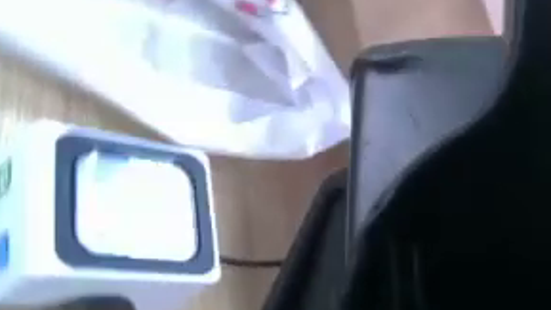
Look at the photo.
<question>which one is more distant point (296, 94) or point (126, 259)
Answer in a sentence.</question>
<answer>Point (296, 94) is more distant.</answer>
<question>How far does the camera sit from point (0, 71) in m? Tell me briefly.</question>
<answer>Estimated at 0.449 metres.</answer>
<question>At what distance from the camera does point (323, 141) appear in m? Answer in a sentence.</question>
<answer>Point (323, 141) sits about 0.534 metres away.</answer>
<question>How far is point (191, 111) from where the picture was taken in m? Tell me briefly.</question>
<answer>0.489 metres, roughly.</answer>
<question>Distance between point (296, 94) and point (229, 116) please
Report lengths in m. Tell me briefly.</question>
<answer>About 0.078 metres apart.</answer>
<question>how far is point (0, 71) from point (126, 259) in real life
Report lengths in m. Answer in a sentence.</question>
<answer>That's roughly 0.169 metres.</answer>
